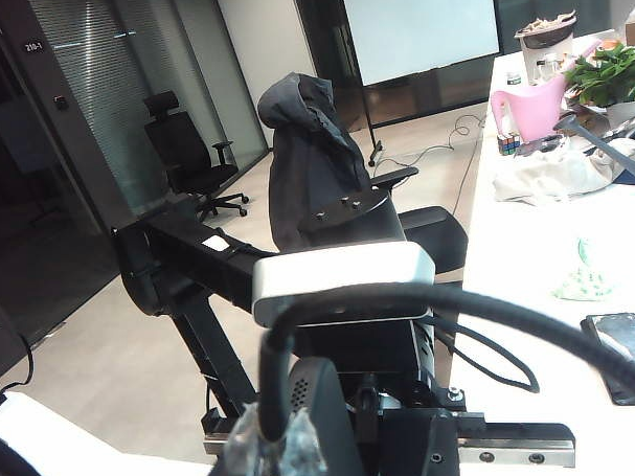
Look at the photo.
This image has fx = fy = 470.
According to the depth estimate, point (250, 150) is 18.3 feet from the camera.
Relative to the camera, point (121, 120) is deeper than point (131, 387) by 5.1 feet.
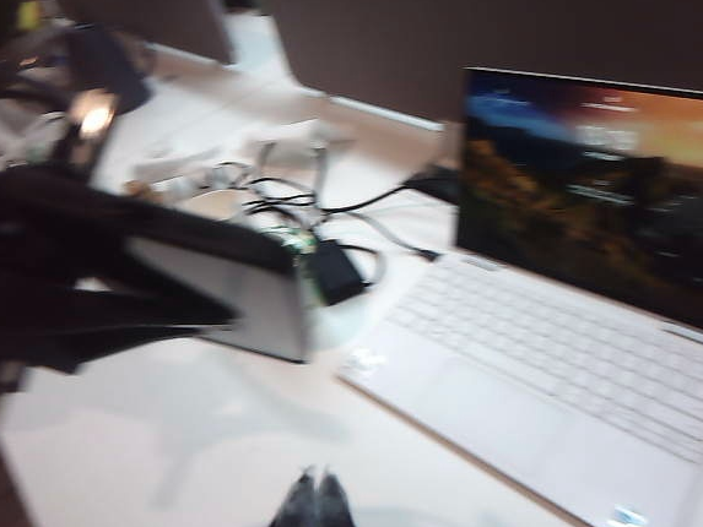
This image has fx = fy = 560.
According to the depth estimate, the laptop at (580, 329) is 1.7 feet from the camera.
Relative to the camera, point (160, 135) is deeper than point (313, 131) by 0.8 feet.
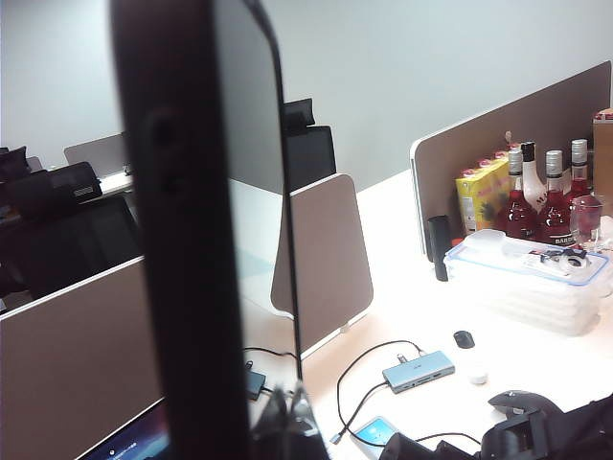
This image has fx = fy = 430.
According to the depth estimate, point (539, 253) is 2.9 feet from the camera.
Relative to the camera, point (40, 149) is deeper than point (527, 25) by 4.4 feet.
